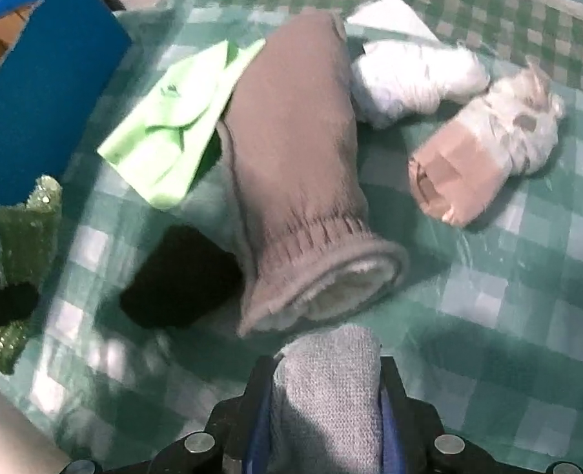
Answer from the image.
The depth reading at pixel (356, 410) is 3.7 inches.
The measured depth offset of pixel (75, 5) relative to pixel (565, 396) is 3.3 inches.
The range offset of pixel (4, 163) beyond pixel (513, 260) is 1.3 inches.
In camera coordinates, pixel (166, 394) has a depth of 9.2 inches.
